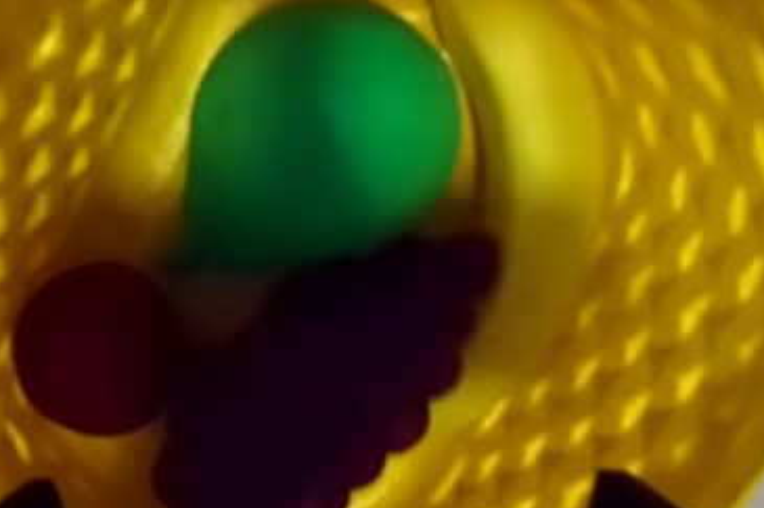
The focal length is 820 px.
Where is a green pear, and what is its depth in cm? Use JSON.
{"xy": [312, 128], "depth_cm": 17.5}
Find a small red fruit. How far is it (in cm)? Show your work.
Position in the image: (93, 345)
Endpoints: (61, 275), (137, 426)
Span in pixels = √((137 − 61)² + (426 − 275)²) = 169 px
True span ≈ 4.4 cm
Depth = focal length × true span / span in pixels = 820 × 4.4 / 169 = 21.3 cm
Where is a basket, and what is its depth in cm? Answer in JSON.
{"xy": [677, 245], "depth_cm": 20.5}
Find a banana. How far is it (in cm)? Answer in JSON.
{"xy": [522, 107], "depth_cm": 21.1}
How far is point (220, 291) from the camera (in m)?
0.21
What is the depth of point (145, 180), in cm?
20.2
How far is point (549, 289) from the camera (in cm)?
23.0
